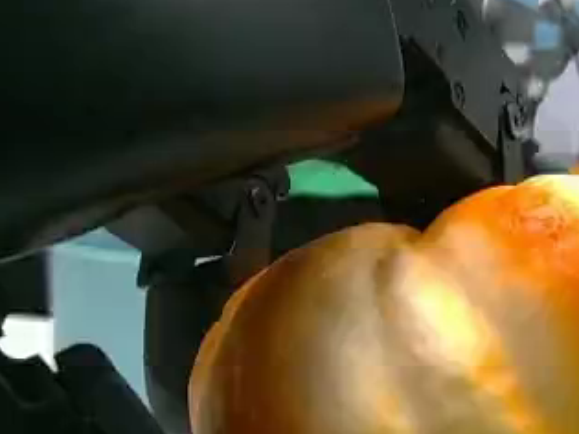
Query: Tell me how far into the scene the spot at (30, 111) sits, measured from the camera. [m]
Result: 0.063 m
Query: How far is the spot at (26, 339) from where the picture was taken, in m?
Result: 0.531 m
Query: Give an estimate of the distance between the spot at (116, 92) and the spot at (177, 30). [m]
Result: 0.008 m
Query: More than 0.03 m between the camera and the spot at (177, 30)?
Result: yes
